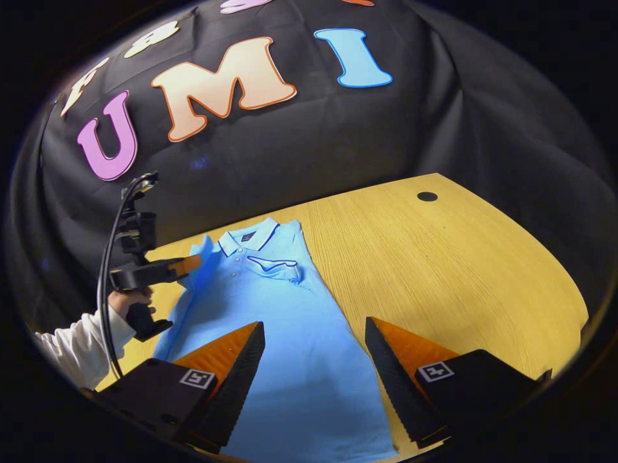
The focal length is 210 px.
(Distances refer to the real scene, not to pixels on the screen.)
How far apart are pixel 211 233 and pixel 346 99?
58.7cm

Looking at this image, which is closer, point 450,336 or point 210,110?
point 450,336

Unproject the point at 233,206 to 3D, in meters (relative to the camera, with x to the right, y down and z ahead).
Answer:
(-0.220, -0.083, 0.569)

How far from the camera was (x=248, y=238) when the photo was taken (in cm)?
50.9

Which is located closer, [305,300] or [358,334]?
[358,334]

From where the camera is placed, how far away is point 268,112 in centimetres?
43.6

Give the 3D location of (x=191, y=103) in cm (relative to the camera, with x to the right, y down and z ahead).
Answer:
(-30.6, -37.9, 36.9)

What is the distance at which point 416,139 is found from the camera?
0.53 m

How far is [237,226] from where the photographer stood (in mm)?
580

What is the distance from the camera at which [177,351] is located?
244mm

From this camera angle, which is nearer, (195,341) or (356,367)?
(356,367)

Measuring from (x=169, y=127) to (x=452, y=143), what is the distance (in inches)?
35.76

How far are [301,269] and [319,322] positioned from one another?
0.12 meters

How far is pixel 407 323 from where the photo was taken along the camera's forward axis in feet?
0.74

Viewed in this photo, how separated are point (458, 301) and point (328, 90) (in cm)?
59.6

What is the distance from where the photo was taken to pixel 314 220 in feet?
1.64

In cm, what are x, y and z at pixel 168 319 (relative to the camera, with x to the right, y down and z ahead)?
(-28.2, 19.5, 30.4)

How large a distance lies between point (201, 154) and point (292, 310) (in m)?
0.48

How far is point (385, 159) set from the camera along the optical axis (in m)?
0.55

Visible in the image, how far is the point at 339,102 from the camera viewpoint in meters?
0.44

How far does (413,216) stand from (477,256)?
0.18 m

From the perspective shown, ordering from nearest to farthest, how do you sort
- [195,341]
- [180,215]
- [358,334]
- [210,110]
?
[358,334] → [195,341] → [210,110] → [180,215]

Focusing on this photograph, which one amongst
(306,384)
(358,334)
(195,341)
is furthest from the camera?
(195,341)
